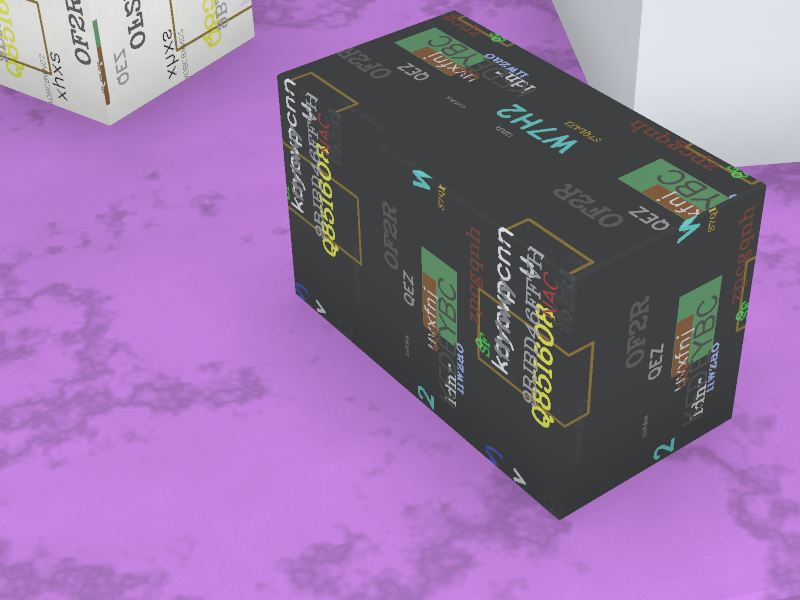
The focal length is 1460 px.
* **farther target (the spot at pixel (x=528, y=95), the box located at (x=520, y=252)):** spot at pixel (x=528, y=95)
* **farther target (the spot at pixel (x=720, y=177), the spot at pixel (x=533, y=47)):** spot at pixel (x=533, y=47)
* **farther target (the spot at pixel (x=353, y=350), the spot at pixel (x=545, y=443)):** spot at pixel (x=353, y=350)
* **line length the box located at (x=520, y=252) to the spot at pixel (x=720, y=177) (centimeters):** 5.8
